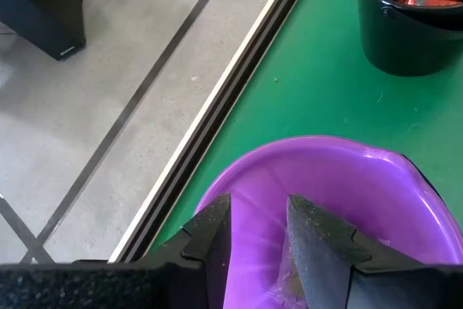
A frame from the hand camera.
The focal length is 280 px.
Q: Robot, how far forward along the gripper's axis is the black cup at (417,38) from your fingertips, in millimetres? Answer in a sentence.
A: The along-axis distance from the fingertips to the black cup at (417,38) works out to 168 mm.
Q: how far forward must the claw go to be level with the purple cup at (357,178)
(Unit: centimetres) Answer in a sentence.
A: The axial distance from the jaws to the purple cup at (357,178) is 8.4 cm.
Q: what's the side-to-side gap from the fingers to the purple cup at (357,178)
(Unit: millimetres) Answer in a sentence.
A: The side-to-side move that centers the gripper on the purple cup at (357,178) is 77 mm right.
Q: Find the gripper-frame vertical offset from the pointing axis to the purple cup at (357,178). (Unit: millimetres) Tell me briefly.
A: Shift 27 mm down.
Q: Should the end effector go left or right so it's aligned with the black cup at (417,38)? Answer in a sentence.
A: For alignment with the black cup at (417,38), the direction of travel is right.
